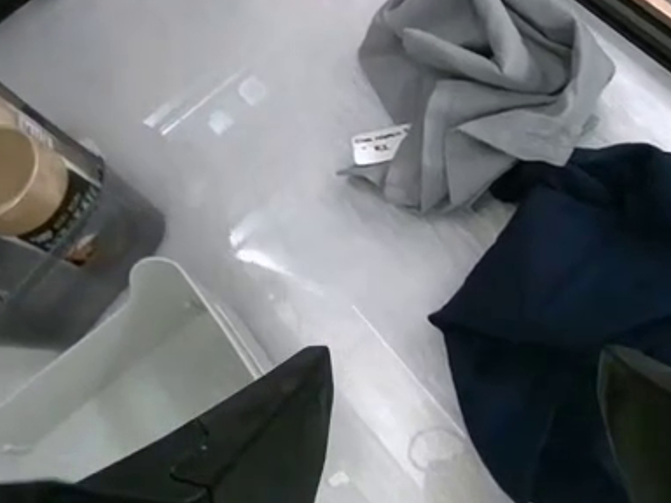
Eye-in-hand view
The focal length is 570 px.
Where do I need to move, side to side and up and down, to be pointing at the tray at pixel column 110, row 385? Aligning the claw with the tray at pixel column 110, row 385 in the gripper's frame takes 22cm left and 15cm down.
Given the gripper's current pointing direction, how far ahead of the fingertips is the crumpled navy cloth at pixel column 670, row 308? The approach-axis offset between the TCP and the crumpled navy cloth at pixel column 670, row 308 is 17cm.
left or right for the crumpled navy cloth at pixel column 670, row 308 With the gripper as reference, the crumpled navy cloth at pixel column 670, row 308 sits to the right.
Can you see if the crumpled light grey cloth at pixel column 477, row 68 is left of the fingertips? (Y/N) N
To center the gripper's aim on the crumpled light grey cloth at pixel column 477, row 68, which vertical direction in the camera picture? In my own camera frame, to point at the crumpled light grey cloth at pixel column 477, row 68 I have to go up.
Estimate the camera's range to the crumpled light grey cloth at pixel column 477, row 68. In this image, the depth of the crumpled light grey cloth at pixel column 477, row 68 is roughly 34cm.
